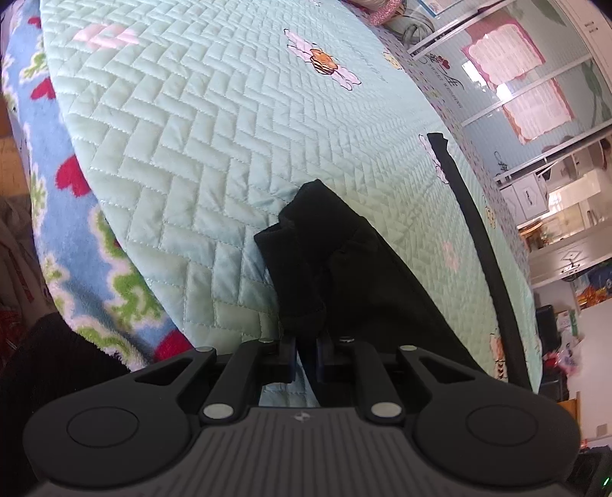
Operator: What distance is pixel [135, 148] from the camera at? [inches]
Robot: I'd say 5in.
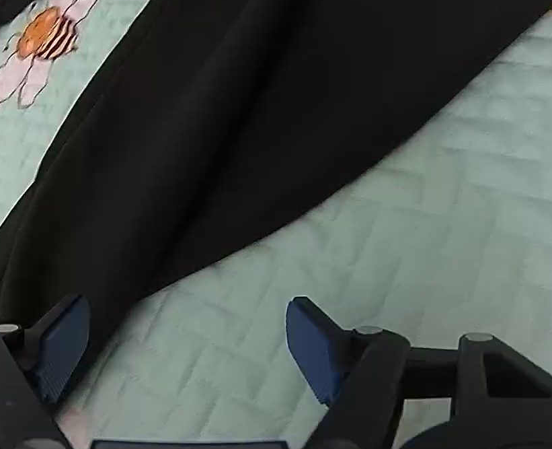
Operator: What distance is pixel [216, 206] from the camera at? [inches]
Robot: I'd say 9in.
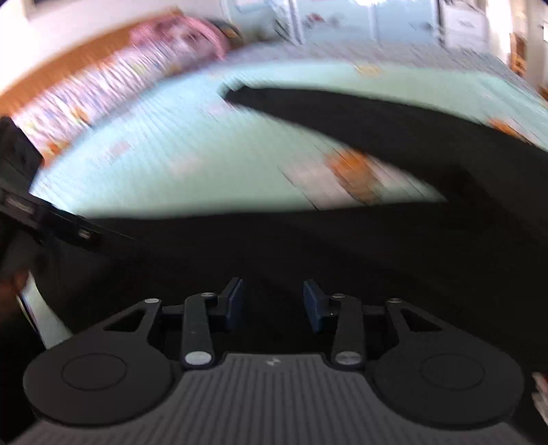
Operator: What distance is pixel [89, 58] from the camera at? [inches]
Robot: I'd say 38in.
